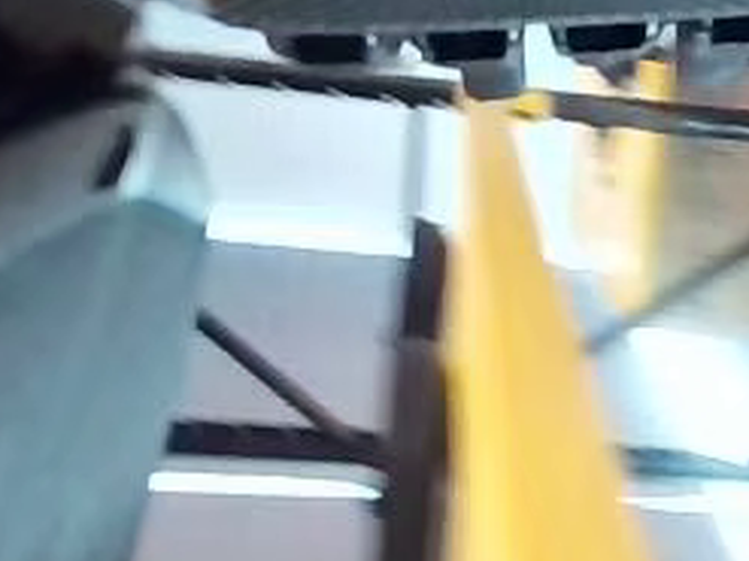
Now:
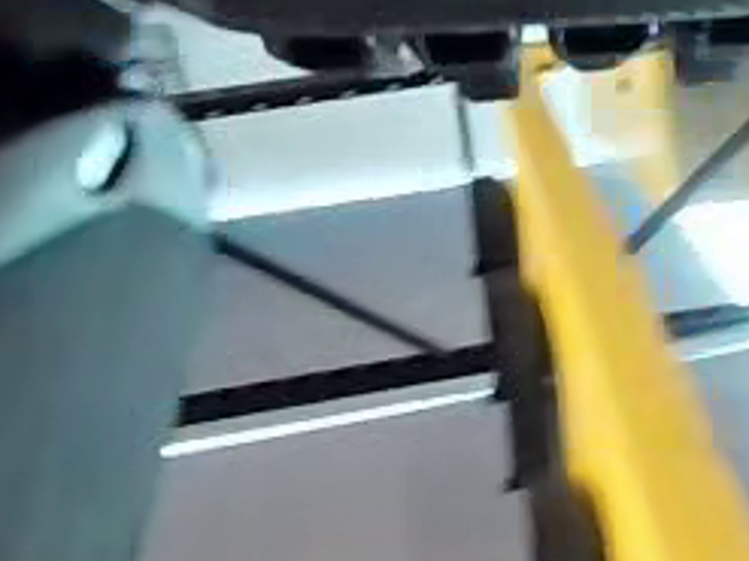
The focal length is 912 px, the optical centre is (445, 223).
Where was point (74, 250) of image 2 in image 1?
on the gripper
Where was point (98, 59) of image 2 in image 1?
on the gripper
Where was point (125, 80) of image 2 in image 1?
on the gripper
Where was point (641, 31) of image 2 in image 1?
on the gripper
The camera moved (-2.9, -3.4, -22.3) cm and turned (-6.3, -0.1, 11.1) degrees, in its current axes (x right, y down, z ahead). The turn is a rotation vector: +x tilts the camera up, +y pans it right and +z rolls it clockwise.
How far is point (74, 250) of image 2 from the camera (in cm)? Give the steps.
Same point in image 1: it moves with the camera, so can't triangulate
Depth: about 6.3 cm
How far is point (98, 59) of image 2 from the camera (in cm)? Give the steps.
Same point in image 1: it moves with the camera, so can't triangulate
Depth: about 6.5 cm
